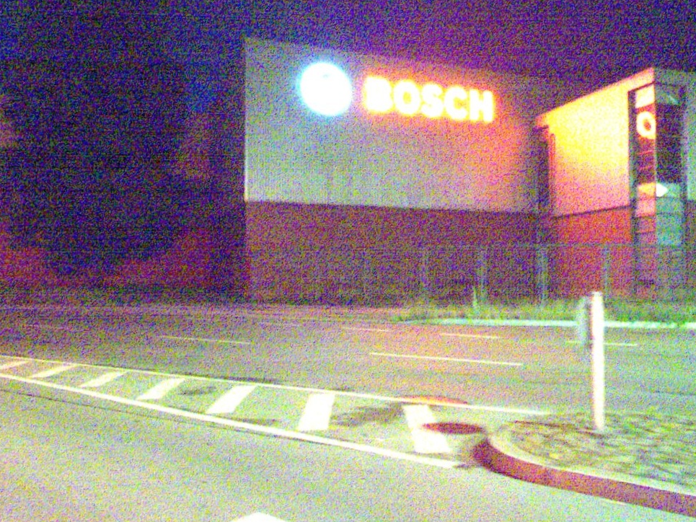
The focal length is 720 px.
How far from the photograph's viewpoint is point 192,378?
1022 cm

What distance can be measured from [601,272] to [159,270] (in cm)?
2839

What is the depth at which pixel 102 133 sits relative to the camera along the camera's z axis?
126ft

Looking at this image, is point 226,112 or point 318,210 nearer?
point 318,210

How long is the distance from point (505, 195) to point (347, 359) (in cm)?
2700

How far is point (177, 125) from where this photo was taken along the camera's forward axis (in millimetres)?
41627

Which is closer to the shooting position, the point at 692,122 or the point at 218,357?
the point at 218,357

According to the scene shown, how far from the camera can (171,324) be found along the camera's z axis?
20.3 meters

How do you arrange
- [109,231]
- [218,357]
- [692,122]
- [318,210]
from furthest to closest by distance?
[109,231]
[318,210]
[692,122]
[218,357]

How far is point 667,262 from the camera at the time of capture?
2686 cm

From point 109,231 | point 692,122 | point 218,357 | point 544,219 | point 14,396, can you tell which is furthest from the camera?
point 109,231

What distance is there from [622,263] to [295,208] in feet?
49.6

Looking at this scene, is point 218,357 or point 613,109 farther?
point 613,109

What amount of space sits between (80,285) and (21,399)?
1565 inches

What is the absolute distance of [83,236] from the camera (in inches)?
1849

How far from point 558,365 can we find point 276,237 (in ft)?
80.0

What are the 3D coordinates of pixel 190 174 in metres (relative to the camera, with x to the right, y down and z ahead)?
(-9.91, -5.42, 48.65)

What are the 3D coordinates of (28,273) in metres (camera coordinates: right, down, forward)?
(-18.42, 0.68, 46.17)

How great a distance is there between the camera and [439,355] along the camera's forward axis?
1224cm

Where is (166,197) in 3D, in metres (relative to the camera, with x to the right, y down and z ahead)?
(-9.27, -3.27, 39.90)

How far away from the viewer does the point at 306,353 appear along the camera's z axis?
12.8 metres

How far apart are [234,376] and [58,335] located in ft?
28.8

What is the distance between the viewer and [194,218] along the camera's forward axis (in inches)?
1925
